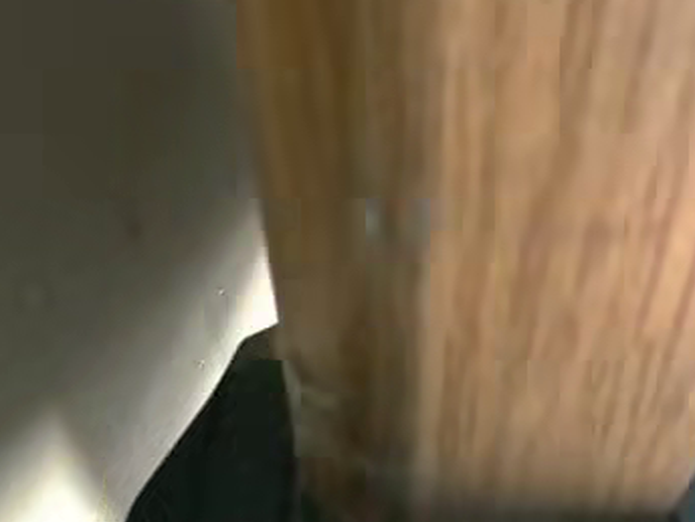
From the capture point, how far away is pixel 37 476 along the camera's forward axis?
9.5cm

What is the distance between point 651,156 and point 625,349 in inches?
0.50

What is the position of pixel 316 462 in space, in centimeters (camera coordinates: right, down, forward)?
(-0.2, 1.5, 5.8)

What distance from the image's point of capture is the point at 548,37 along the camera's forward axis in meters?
0.036

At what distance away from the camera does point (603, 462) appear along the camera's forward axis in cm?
5.3

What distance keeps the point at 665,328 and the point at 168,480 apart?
42 mm

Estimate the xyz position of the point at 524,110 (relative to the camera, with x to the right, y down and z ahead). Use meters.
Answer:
(0.009, -0.007, 0.039)

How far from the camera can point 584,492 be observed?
0.055m

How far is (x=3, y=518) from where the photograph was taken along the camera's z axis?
9.1 centimetres

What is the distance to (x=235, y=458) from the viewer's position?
6.6 cm

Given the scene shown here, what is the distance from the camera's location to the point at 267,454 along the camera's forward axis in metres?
0.066

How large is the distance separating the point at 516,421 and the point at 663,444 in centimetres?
1.1

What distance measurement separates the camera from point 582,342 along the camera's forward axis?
0.047 metres

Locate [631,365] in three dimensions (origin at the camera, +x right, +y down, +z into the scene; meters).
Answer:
(0.017, 0.006, 0.048)

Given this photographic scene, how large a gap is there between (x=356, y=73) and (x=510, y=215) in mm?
11

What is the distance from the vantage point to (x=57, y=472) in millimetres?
99
